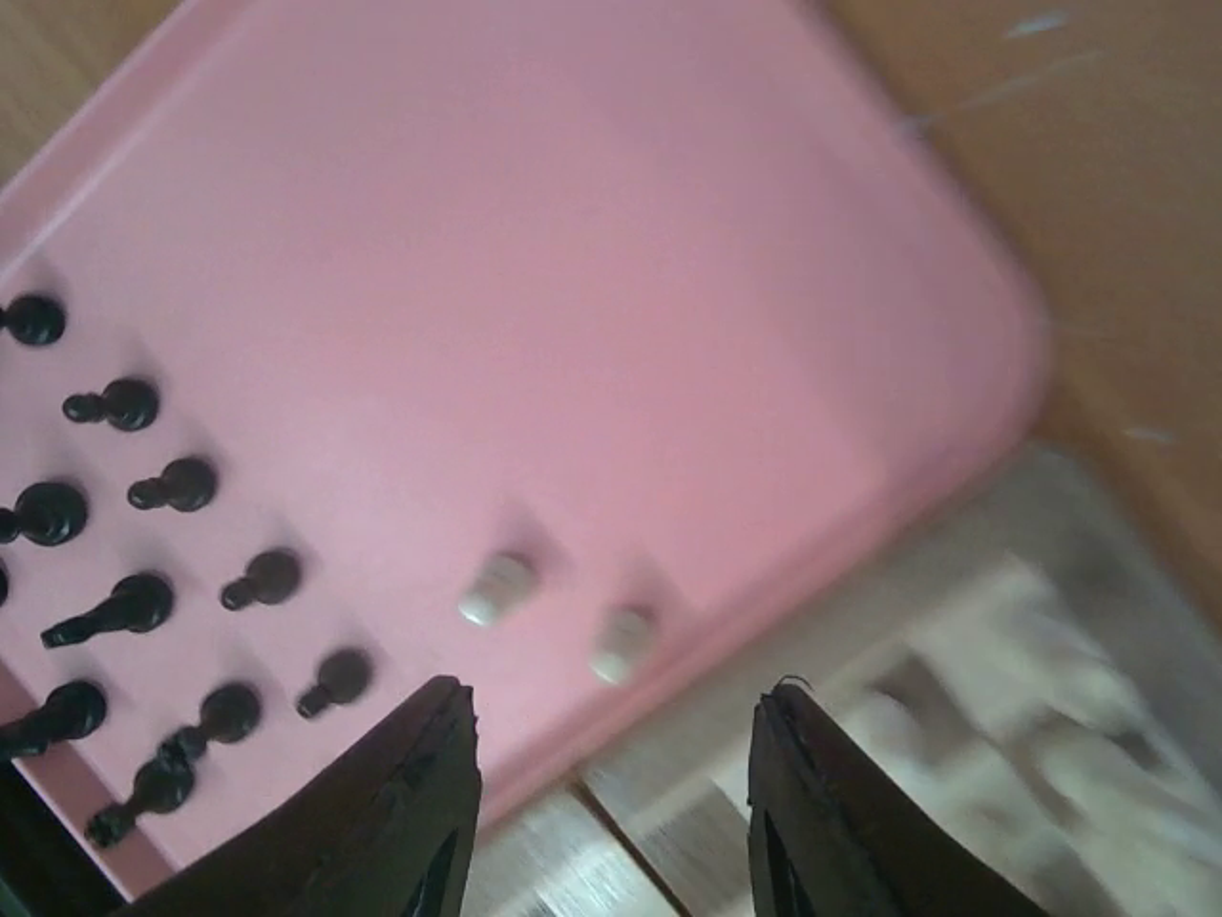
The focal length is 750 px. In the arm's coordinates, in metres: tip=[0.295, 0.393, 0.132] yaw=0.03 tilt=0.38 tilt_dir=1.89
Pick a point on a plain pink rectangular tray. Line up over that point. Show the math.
Plain pink rectangular tray: at (573, 287)
Where the gripper would land: (669, 547)
Offset right in the image ≈ -0.026 m
Offset up in the image ≈ 0.070 m
Image right, in the arm's axes = (cos(yaw), sin(yaw)) = (cos(0.03), sin(0.03)) = (1.000, 0.030)
Image up, in the arm's axes = (-sin(yaw), cos(yaw)) = (-0.030, 1.000)
Move = offset right * image right + offset up * image up = -0.026 * (1.000, 0.030) + 0.070 * (-0.030, 1.000) = (-0.028, 0.069) m
Goal = tip + move = (0.295, 0.393) + (-0.028, 0.069) = (0.267, 0.462) m
Distance to move = sqrt((-0.028)^2 + 0.069^2) = 0.074 m
Lined up before moving (within 0.02 m)? 0.074 >= 0.02, so no
